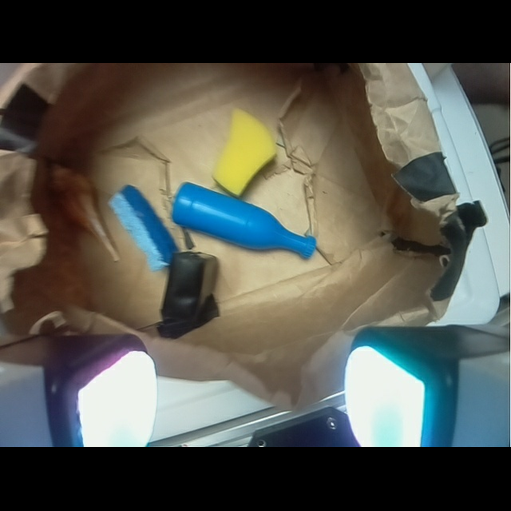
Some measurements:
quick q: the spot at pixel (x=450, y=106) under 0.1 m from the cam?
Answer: Nope
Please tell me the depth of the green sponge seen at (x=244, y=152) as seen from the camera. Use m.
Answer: Seen from the camera, the green sponge seen at (x=244, y=152) lies at a depth of 0.203 m.
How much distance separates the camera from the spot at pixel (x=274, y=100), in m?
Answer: The spot at pixel (x=274, y=100) appears at a camera distance of 0.214 m.
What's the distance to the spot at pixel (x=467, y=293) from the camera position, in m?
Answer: From the viewpoint of this photo, the spot at pixel (x=467, y=293) is 0.209 m away.
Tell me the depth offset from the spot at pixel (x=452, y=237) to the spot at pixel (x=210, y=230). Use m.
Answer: From the viewpoint, the spot at pixel (x=210, y=230) is farther than the spot at pixel (x=452, y=237) by approximately 0.090 m.
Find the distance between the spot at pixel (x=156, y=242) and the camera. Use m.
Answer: The range from the camera to the spot at pixel (x=156, y=242) is 0.193 m.
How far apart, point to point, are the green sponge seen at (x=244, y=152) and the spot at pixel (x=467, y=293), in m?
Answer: distance from the green sponge seen at (x=244, y=152) to the spot at pixel (x=467, y=293) is roughly 0.220 m
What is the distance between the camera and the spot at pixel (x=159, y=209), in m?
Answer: The spot at pixel (x=159, y=209) lies at roughly 0.211 m from the camera.
